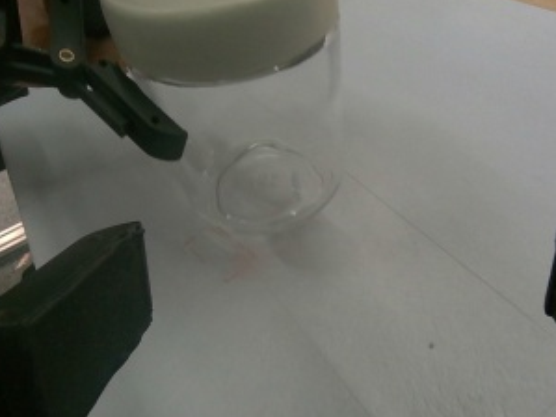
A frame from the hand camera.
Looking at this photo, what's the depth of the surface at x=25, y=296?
It's 6.3 cm away.
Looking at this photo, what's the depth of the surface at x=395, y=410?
It's 17.7 cm away.
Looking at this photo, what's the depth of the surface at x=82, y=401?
It's 6.7 cm away.
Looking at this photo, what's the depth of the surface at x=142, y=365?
It's 21.2 cm away.
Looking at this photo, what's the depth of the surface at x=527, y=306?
It's 19.6 cm away.
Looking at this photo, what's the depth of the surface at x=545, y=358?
It's 17.8 cm away.
